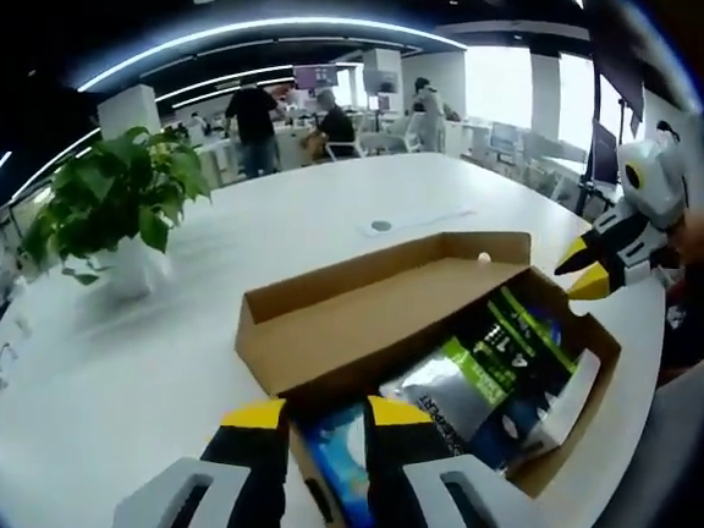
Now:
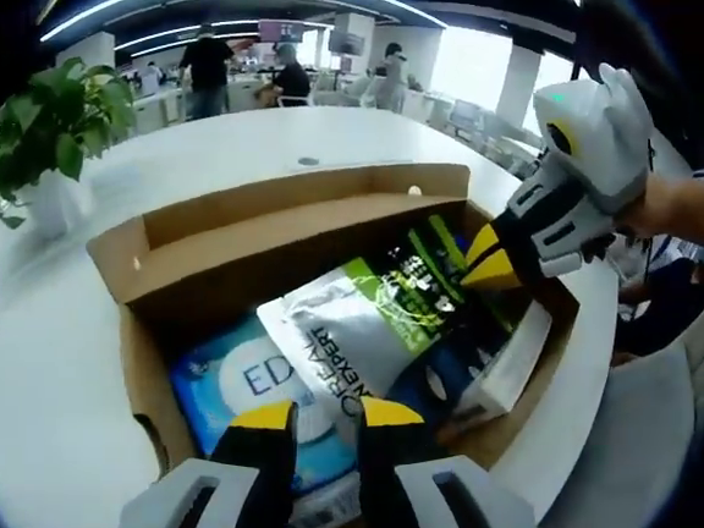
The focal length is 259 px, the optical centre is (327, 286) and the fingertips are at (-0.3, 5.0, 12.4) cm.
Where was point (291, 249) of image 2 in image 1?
[405, 339]
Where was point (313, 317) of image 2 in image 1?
[420, 388]
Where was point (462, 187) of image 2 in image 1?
[525, 255]
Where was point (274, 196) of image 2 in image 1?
[365, 271]
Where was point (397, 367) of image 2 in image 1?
[480, 418]
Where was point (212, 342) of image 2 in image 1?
[341, 413]
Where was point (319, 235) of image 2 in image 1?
[427, 326]
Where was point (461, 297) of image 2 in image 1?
[533, 351]
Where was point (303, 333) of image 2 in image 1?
[413, 401]
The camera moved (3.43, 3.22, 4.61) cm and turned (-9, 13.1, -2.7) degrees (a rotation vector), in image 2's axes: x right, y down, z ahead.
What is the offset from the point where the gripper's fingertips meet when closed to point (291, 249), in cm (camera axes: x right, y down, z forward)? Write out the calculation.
In image 1: (405, 339)
Lens distortion: too large to triangulate
Depth by eye ≈ 14.9 cm
Right of the camera = (x - centre x) · depth / focal length = (291 - 327) · 14.9 / 259 = -2.1 cm
Down from the camera = (y - centre y) · depth / focal length = (249 - 286) · 14.9 / 259 = -2.1 cm
Offset = (right, down, depth) - fingertips = (-2.1, -2.1, 14.9) - (-0.3, 5.0, 12.4) = (-1.8, -7.1, 2.5) cm
Is that point where the fingertips would close? no
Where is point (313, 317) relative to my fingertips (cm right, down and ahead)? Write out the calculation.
In image 1: (420, 388)
Lens distortion: too large to triangulate
Depth by eye ≈ 15.7 cm
Right of the camera = (x - centre x) · depth / focal length = (313 - 327) · 15.7 / 259 = -0.8 cm
Down from the camera = (y - centre y) · depth / focal length = (317 - 286) · 15.7 / 259 = 1.9 cm
Offset = (right, down, depth) - fingertips = (-0.8, 1.9, 15.7) - (-0.3, 5.0, 12.4) = (-0.5, -3.1, 3.3) cm
Is that point where the fingertips would close? no
